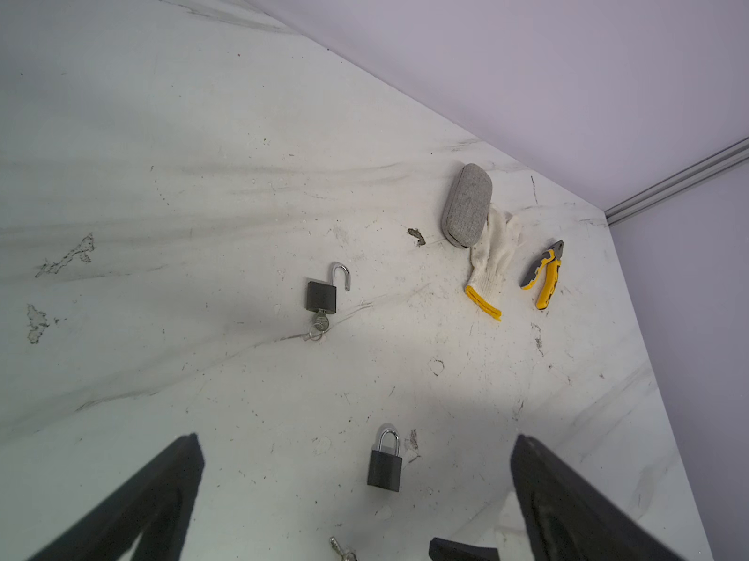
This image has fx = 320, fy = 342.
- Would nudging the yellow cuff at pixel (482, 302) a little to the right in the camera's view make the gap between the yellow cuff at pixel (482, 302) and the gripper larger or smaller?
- larger
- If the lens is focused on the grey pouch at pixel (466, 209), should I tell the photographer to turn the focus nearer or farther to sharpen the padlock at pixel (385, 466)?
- nearer
